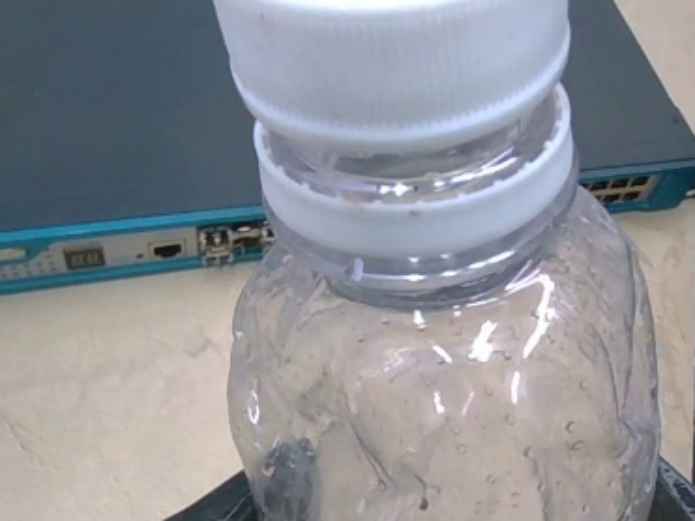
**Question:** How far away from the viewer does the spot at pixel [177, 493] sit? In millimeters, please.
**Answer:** 361 millimeters

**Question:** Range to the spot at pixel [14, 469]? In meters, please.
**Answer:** 0.362 meters

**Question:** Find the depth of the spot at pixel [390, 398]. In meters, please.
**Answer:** 0.084 meters

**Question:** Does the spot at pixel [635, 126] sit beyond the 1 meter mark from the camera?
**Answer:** no

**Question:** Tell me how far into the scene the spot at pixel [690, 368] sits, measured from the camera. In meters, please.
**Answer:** 0.428 meters

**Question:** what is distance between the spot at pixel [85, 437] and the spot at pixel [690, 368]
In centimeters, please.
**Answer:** 30.9 centimeters

